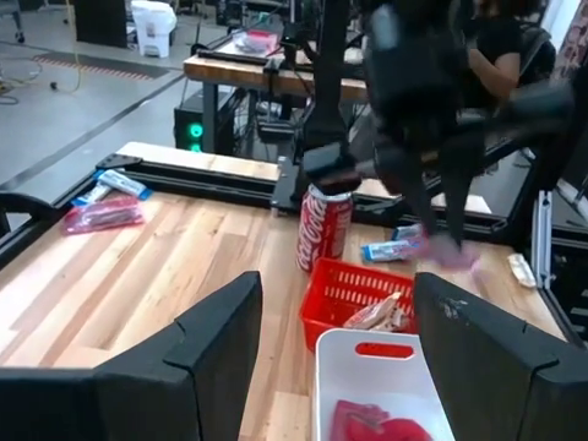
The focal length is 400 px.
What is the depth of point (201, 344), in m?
0.065
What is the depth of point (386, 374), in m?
0.399
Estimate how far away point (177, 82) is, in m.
4.397
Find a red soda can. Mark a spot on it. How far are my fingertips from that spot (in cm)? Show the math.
Where the fingertips would meet: at (343, 293), depth ~ 11.0 cm
Red soda can: at (326, 210), depth ~ 49.3 cm
Forward = object depth - fingertip depth = 49.3 - 11.0 = 38.3 cm
Right of the fingertips ~ 1.5 cm
Down from the fingertips ~ -3.7 cm
Distance = sqrt(forward**2 + right**2 + down**2) = sqrt(38.3**2 + 1.5**2 + (-3.7)**2) = 38.5 cm
